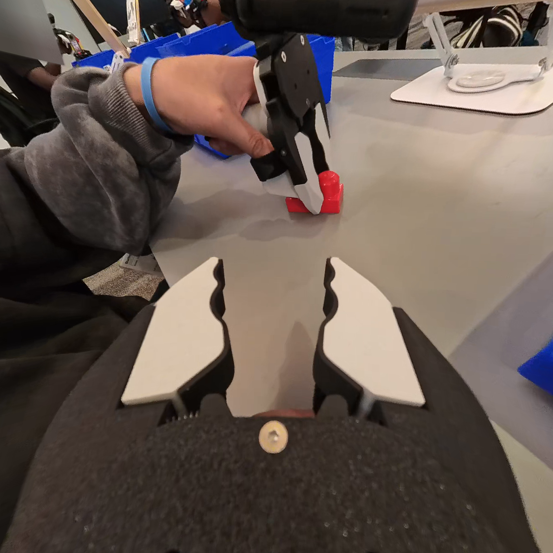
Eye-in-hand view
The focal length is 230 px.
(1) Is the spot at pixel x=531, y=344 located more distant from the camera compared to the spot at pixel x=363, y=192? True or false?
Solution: false
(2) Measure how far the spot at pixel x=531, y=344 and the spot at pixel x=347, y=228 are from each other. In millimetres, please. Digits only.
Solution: 165
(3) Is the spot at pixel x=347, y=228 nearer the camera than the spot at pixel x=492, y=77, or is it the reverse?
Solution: spot at pixel x=347, y=228
